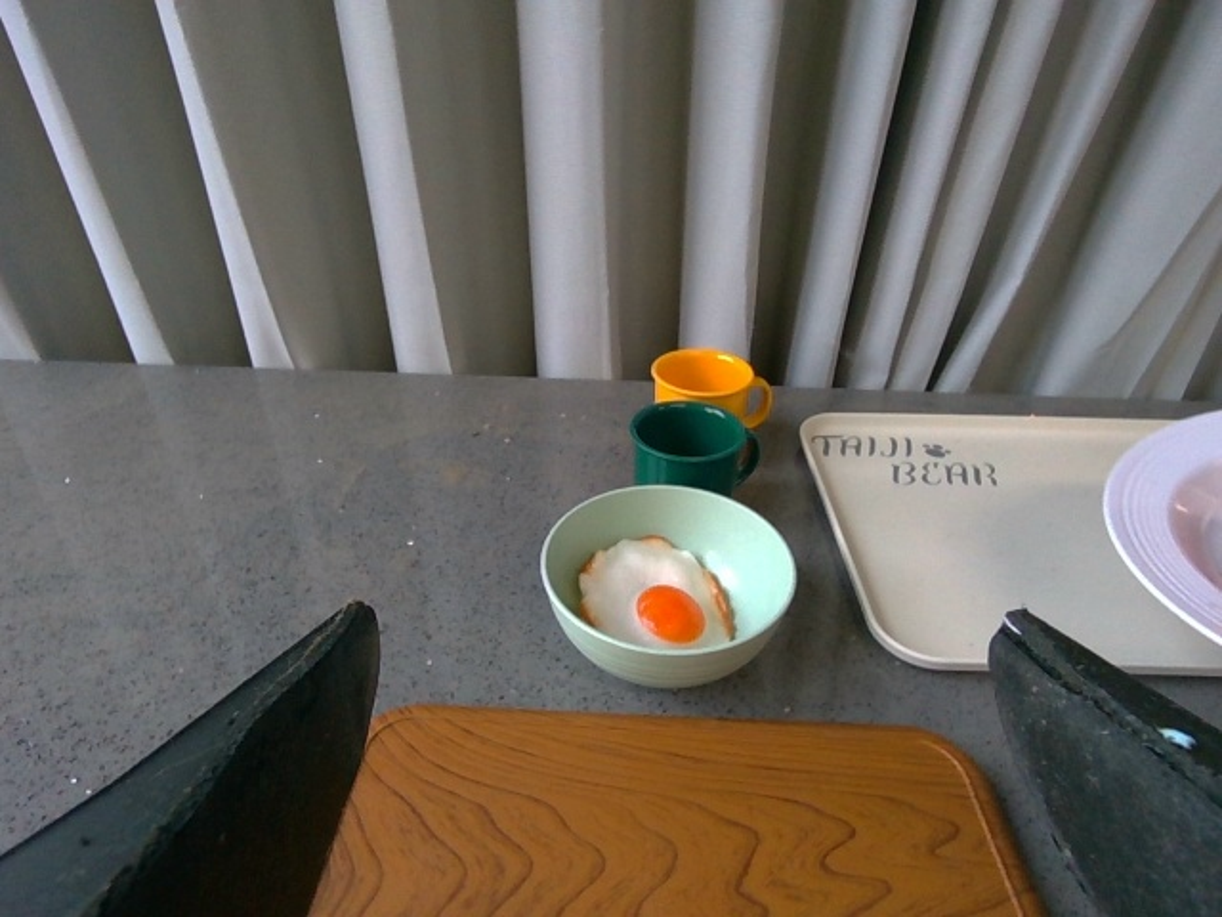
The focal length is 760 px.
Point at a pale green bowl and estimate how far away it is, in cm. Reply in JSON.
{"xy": [732, 539], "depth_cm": 43.8}
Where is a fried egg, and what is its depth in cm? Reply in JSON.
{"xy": [646, 591], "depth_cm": 41.4}
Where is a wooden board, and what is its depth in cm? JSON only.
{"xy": [482, 810], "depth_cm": 32.0}
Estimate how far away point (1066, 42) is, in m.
0.526
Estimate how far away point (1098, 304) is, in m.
0.626
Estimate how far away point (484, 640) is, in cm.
41.9
